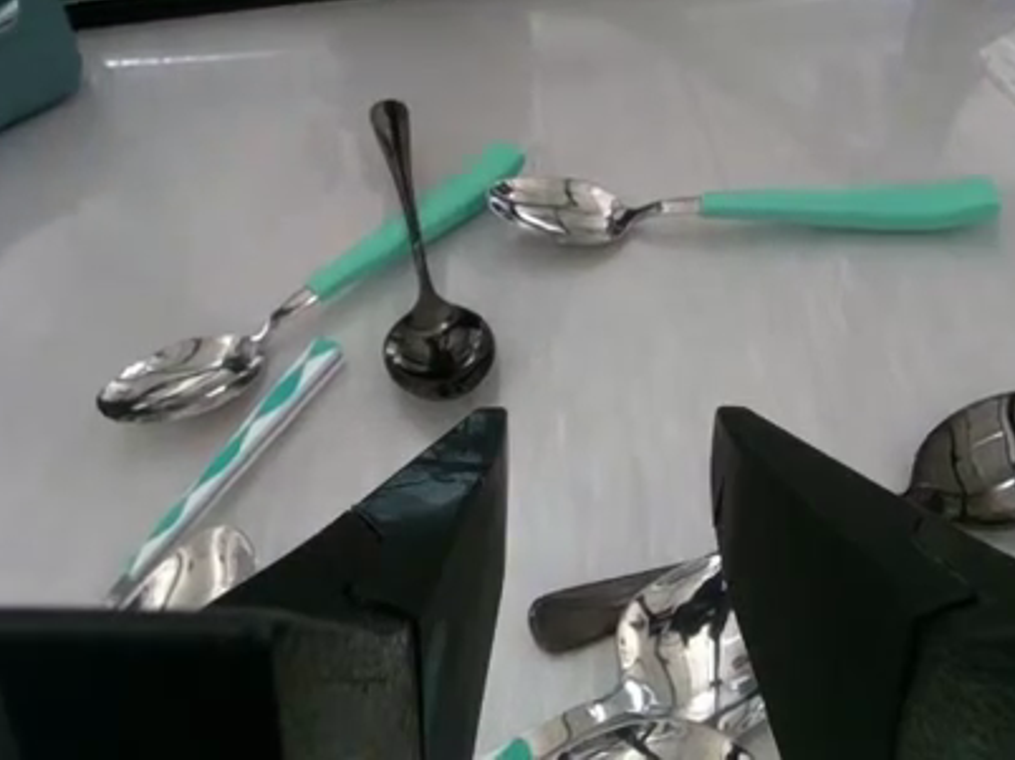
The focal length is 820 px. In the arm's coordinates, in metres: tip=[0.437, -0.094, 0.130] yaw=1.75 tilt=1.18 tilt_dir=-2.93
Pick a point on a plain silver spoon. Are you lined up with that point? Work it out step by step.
Plain silver spoon: pixel (1013, 458)
Where the gripper would land if it went straight down: below the picture
Offset right in the picture ≈ 0.115 m
Offset up in the picture ≈ 0.071 m
Picture right, in the arm's axes = (cos(yaw), sin(yaw)) = (cos(1.75), sin(1.75)) = (-0.178, 0.984)
Picture up, in the arm's axes = (-sin(yaw), cos(yaw)) = (-0.984, -0.178)
Move = offset right · picture right + offset up · picture up = 0.115 · (-0.178, 0.984) + 0.071 · (-0.984, -0.178) = (-0.090, 0.101) m
Target = tip + move = (0.437, -0.094) + (-0.090, 0.101) = (0.347, 0.007) m
Distance to move = √((-0.090)² + 0.101²) = 0.135 m
Lined up (within 0.02 m)? 0.135 ≥ 0.02, so no
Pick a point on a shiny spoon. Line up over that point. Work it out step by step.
Shiny spoon: pixel (564, 208)
Where the gripper would land if it went straight down: below the picture
Offset right in the picture ≈ -0.003 m
Offset up in the picture ≈ 0.195 m
Picture right, in the arm's axes = (cos(yaw), sin(yaw)) = (cos(1.75), sin(1.75)) = (-0.178, 0.984)
Picture up, in the arm's axes = (-sin(yaw), cos(yaw)) = (-0.984, -0.178)
Move = offset right · picture right + offset up · picture up = -0.003 · (-0.178, 0.984) + 0.195 · (-0.984, -0.178) = (-0.191, -0.038) m
Target = tip + move = (0.437, -0.094) + (-0.191, -0.038) = (0.246, -0.132) m
Distance to move = √((-0.191)² + (-0.038)²) = 0.195 m
Lined up to begin with (within 0.02 m)? 0.195 ≥ 0.02, so no
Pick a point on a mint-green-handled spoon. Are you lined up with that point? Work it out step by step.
Mint-green-handled spoon: pixel (195, 377)
Where the gripper would land if it went straight down: below the picture
Offset right in the picture ≈ -0.132 m
Offset up in the picture ≈ 0.124 m
Picture right, in the arm's axes = (cos(yaw), sin(yaw)) = (cos(1.75), sin(1.75)) = (-0.178, 0.984)
Picture up, in the arm's axes = (-sin(yaw), cos(yaw)) = (-0.984, -0.178)
Move = offset right · picture right + offset up · picture up = -0.132 · (-0.178, 0.984) + 0.124 · (-0.984, -0.178) = (-0.099, -0.152) m
Target = tip + move = (0.437, -0.094) + (-0.099, -0.152) = (0.338, -0.246) m
Distance to move = √((-0.099)² + (-0.152)²) = 0.181 m
Lined up (within 0.02 m)? 0.181 ≥ 0.02, so no
